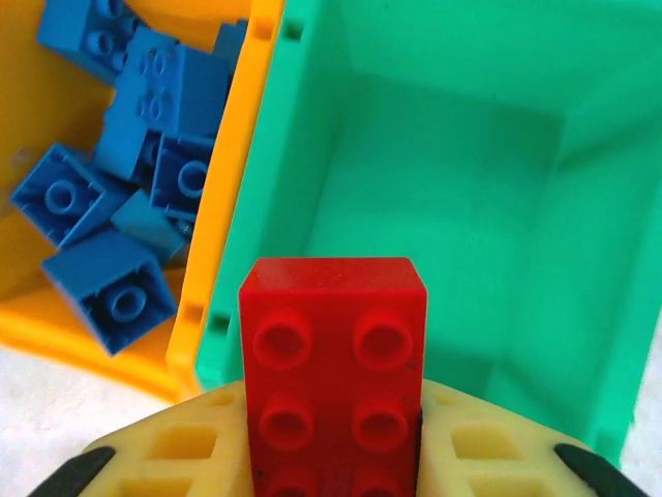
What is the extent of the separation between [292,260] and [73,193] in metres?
0.134

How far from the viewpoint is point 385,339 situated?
6.4 cm

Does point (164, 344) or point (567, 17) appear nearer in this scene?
point (567, 17)

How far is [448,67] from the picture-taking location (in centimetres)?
16.3

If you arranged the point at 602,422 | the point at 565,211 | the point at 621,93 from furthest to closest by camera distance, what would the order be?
the point at 565,211
the point at 621,93
the point at 602,422

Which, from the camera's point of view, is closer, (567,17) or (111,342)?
(567,17)

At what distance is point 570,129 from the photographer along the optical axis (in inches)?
6.72

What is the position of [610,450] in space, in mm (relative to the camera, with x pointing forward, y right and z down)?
(107, 76, 54)

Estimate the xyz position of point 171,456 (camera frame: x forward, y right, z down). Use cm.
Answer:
(6.6, -2.5, 3.4)

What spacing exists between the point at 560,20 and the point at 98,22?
0.169m

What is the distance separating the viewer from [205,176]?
164mm

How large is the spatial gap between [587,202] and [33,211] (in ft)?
0.704

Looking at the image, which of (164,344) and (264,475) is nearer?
(264,475)

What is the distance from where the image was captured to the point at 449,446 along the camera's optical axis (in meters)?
0.064

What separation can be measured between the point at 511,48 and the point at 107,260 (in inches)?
6.60

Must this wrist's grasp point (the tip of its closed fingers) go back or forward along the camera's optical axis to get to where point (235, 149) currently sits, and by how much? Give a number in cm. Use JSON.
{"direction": "forward", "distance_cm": 2.9}

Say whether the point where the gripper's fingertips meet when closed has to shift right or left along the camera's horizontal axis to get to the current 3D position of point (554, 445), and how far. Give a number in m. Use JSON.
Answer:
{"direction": "right", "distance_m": 0.034}

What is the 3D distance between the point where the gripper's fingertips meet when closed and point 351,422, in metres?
0.025

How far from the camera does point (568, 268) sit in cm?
14.2

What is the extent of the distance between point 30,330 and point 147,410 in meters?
0.073

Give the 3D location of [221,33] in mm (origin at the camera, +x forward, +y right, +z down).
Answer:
(167, -43, -90)

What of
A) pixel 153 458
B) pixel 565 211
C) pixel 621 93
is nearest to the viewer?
pixel 153 458

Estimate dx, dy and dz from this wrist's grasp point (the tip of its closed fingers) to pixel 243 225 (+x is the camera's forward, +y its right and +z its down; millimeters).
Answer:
(27, -26, -42)

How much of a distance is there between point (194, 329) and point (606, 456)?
120 mm

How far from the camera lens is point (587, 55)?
13.0 cm

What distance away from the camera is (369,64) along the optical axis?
7.00 inches

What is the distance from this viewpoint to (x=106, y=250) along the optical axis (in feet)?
0.537
